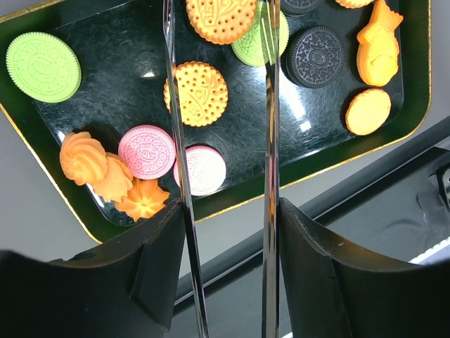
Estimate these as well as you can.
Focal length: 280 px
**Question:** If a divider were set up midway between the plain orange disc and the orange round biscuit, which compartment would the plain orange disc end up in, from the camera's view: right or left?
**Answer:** right

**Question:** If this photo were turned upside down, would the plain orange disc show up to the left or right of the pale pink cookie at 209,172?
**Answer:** left

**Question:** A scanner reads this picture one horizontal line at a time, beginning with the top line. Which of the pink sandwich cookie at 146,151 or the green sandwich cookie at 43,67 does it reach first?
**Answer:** the green sandwich cookie

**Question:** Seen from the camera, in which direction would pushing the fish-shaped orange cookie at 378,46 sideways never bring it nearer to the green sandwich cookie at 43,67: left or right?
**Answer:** right

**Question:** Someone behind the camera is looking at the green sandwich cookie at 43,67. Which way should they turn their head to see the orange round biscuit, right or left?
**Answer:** right

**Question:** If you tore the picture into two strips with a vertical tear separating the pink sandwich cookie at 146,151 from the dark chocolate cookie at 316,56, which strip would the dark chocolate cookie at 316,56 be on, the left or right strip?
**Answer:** right

